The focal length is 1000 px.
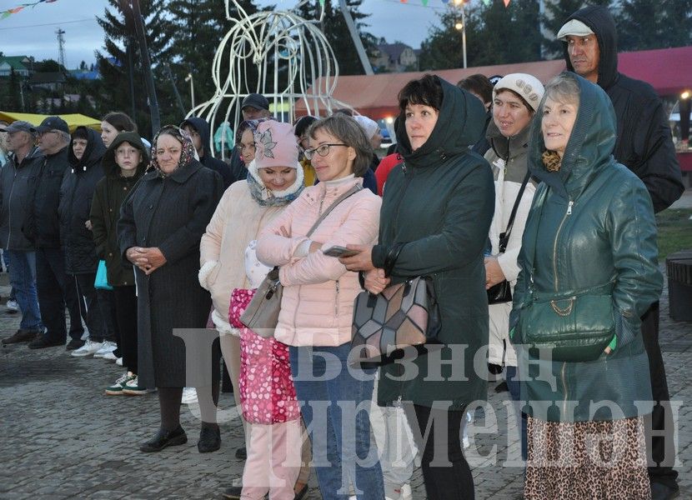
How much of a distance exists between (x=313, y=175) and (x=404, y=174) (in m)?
2.34

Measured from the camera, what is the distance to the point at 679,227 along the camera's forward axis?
64.3 ft

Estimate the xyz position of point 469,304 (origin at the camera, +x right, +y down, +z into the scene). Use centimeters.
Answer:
(48, 21, 385)

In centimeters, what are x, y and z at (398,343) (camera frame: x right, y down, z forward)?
(20, 35, 376)

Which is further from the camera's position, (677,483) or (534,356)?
(677,483)

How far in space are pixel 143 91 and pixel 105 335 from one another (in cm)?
5821

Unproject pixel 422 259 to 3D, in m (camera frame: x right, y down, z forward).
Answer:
(0.28, 0.04, 3.72)

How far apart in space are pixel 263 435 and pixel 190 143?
2.25 m

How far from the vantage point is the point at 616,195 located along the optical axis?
3568mm

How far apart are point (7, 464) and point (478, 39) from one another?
178 ft

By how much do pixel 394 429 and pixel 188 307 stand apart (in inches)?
65.1

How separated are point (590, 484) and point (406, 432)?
1441mm

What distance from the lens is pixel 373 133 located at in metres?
6.78

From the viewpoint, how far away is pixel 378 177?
6.49 metres

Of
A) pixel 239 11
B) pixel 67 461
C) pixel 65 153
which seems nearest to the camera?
pixel 67 461

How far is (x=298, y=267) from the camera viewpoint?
4.34 meters

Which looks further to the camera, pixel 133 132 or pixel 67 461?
pixel 133 132

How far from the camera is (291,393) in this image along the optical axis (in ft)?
16.3

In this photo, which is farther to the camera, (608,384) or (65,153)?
(65,153)

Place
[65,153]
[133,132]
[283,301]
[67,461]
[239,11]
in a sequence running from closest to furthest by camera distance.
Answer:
1. [283,301]
2. [67,461]
3. [133,132]
4. [65,153]
5. [239,11]

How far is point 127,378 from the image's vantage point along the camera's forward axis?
8055mm

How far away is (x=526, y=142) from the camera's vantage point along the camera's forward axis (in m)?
4.80

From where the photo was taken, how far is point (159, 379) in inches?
246
